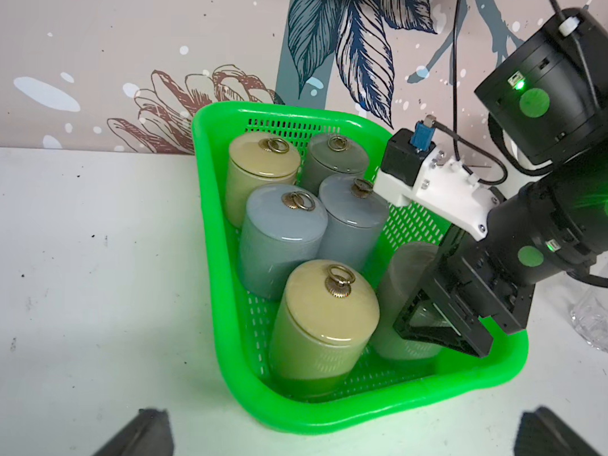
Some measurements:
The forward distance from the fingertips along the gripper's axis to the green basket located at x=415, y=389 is 117 mm.
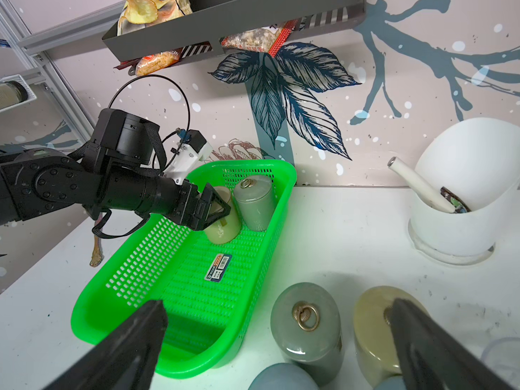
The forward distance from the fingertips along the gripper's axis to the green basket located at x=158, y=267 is 267 mm.
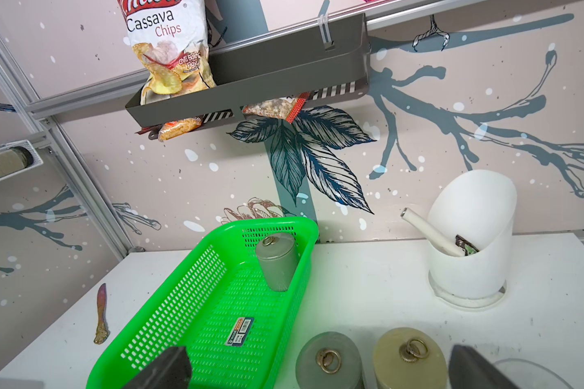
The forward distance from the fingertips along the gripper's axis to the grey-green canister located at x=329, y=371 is 133 mm.
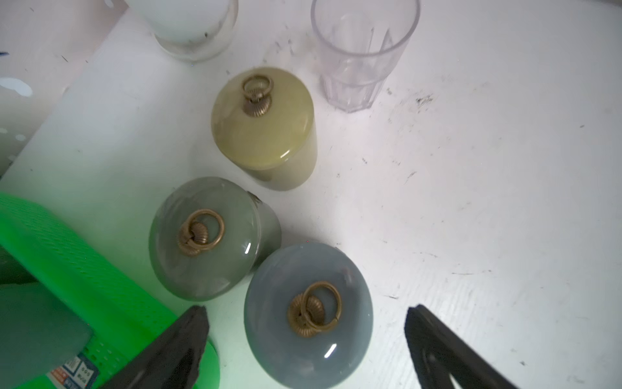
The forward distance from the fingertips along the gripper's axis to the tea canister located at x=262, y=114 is 96 mm.
